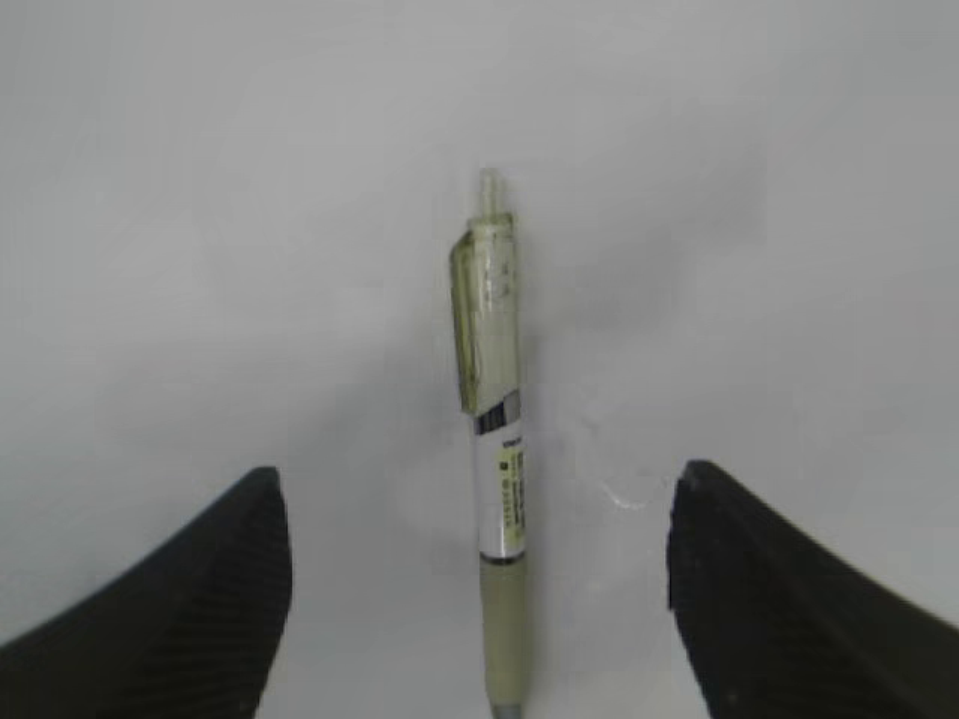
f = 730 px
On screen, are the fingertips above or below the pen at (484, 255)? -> below
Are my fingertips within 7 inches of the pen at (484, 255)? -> yes
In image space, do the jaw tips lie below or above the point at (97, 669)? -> above
